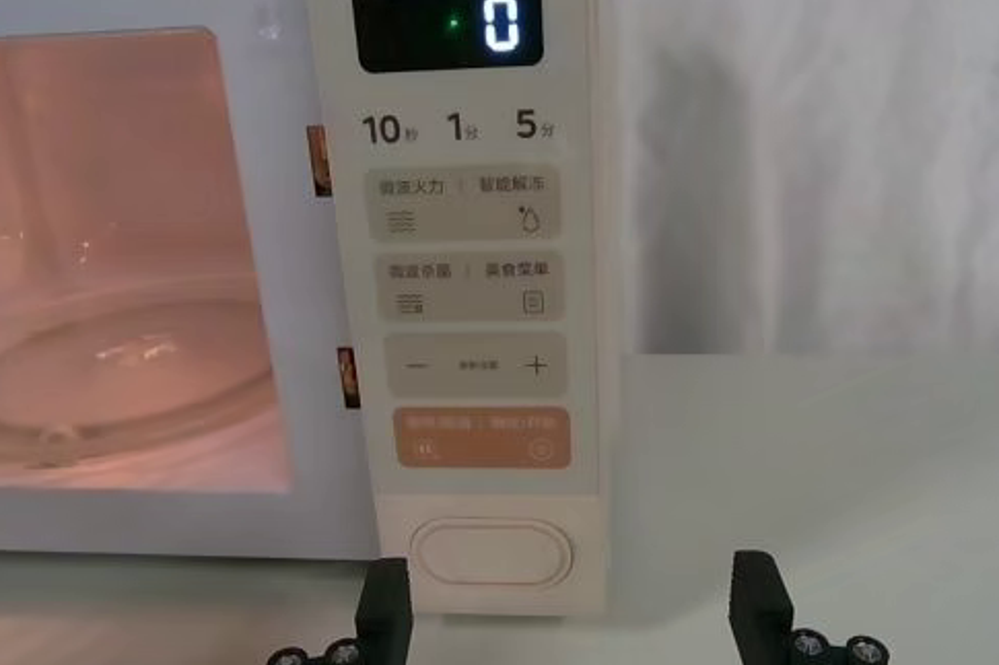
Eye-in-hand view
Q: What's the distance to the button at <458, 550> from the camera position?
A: 0.288 meters.
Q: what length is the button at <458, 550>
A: 0.057 meters.
